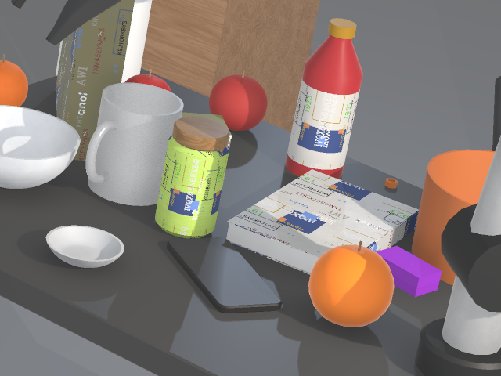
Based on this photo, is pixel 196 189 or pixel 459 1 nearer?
pixel 196 189

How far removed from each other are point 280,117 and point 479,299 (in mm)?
2703

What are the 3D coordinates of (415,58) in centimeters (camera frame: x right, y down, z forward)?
(40.0, -31.4, 544.7)

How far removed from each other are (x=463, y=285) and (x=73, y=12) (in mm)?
492

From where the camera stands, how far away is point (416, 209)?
8.049 ft

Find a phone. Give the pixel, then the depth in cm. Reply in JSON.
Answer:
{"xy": [223, 275], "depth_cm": 225.5}

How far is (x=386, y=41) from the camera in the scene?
5518 millimetres

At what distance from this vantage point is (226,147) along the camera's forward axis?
2321 mm

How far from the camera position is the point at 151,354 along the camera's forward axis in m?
2.118

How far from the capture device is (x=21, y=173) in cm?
232.9

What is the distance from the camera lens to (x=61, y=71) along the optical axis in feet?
8.473

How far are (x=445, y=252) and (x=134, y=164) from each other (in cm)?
39.3

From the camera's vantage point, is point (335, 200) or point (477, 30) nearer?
point (335, 200)

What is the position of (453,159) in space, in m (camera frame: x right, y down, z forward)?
(0.220, -0.031, 2.435)

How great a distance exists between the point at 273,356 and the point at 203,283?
13.5 cm

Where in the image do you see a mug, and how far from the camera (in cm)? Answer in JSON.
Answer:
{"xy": [131, 142], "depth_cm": 235.8}

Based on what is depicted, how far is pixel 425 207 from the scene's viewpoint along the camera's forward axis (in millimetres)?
2366

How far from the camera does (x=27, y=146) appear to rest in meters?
2.439

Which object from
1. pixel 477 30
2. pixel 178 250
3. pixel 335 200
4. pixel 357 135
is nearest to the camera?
pixel 178 250
